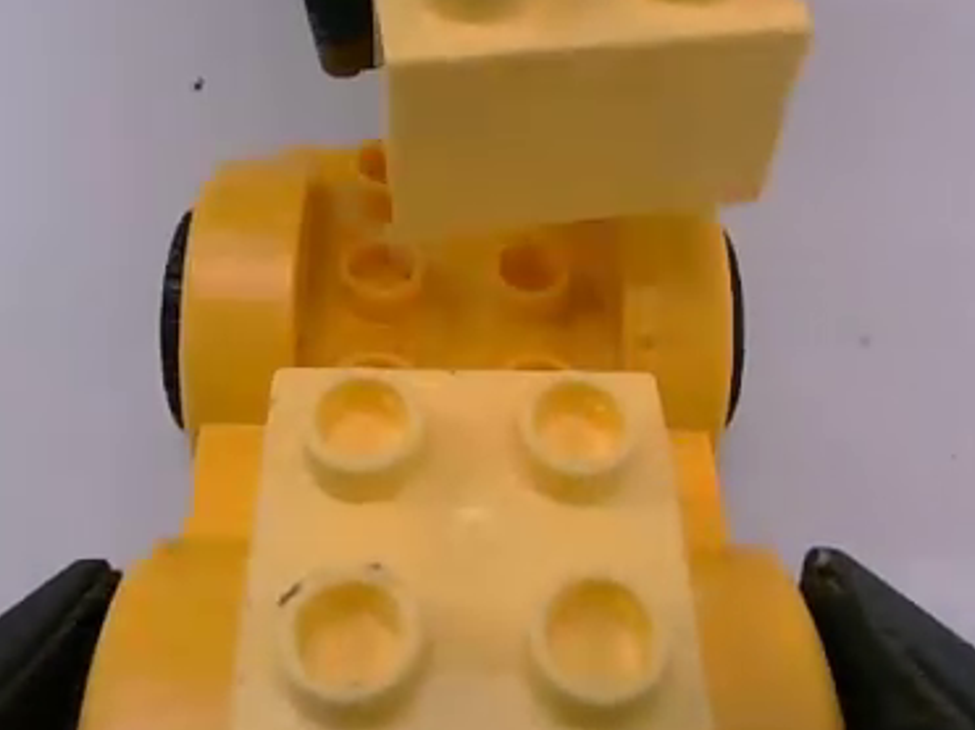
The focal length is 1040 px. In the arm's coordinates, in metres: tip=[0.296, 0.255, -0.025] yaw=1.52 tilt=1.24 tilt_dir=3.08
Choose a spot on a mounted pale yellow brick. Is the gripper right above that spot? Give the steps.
Mounted pale yellow brick: pixel (474, 647)
Where the gripper would land: (457, 612)
Gap right in the picture ≈ 0.000 m
Gap up in the picture ≈ -0.013 m
Picture right, in the arm's axes = (cos(yaw), sin(yaw)) = (cos(1.52), sin(1.52)) = (0.051, 0.999)
Picture up, in the arm's axes = (-sin(yaw), cos(yaw)) = (-0.999, 0.051)
Move = gap right × picture right + gap up × picture up = 0.000 × (0.051, 0.999) + (-0.013) × (-0.999, 0.051) = (0.013, -0.001) m
Target = tip + move = (0.296, 0.255) + (0.013, -0.001) = (0.309, 0.254) m
Distance to move = √(0.013² + (-0.001)²) = 0.013 m
Lined up (within 0.02 m)? 0.013 < 0.02, so yes
